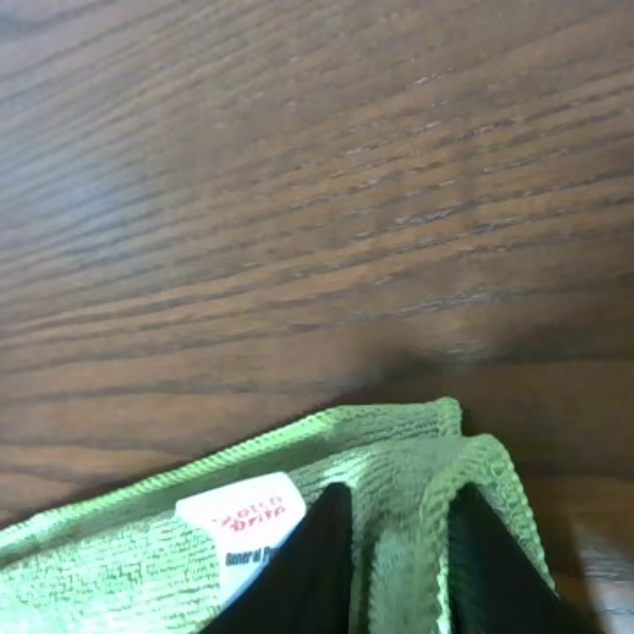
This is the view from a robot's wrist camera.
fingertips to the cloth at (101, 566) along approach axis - 0.044 m.
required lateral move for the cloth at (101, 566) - Left.
